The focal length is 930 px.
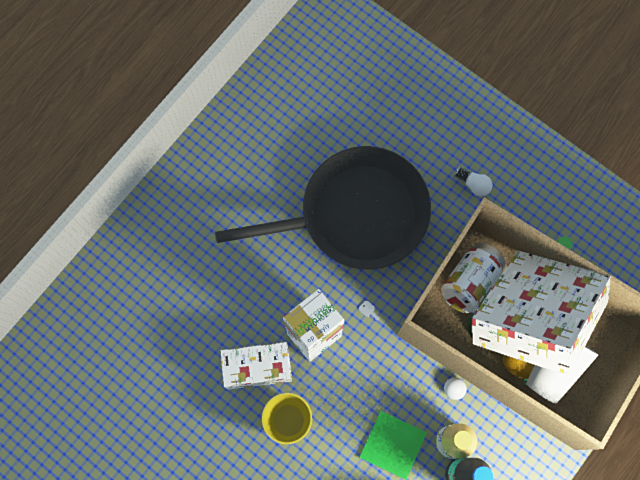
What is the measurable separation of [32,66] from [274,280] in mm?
1313

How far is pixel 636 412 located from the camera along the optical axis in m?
2.452

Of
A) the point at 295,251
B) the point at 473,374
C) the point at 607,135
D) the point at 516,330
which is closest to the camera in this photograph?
the point at 516,330

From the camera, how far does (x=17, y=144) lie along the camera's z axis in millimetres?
2624

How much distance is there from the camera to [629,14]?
2717 mm

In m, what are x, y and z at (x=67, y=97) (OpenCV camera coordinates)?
(-0.718, -0.405, 2.657)

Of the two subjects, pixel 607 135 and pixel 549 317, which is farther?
pixel 607 135

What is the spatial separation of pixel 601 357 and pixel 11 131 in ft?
5.712

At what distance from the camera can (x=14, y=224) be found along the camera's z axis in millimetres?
2570

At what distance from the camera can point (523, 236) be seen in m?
1.653

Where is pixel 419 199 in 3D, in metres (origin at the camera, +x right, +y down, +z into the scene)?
(0.189, -0.077, 1.772)

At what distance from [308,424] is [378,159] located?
1.707ft

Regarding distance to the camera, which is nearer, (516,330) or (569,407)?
(516,330)

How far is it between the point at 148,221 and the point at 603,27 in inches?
62.39

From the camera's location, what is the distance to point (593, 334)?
1.731 m

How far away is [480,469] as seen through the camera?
4.767 feet

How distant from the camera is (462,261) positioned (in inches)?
64.76

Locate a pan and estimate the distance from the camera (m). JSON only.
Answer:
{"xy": [358, 209], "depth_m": 1.786}

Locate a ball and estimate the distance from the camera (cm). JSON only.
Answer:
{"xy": [455, 388], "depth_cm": 167.2}
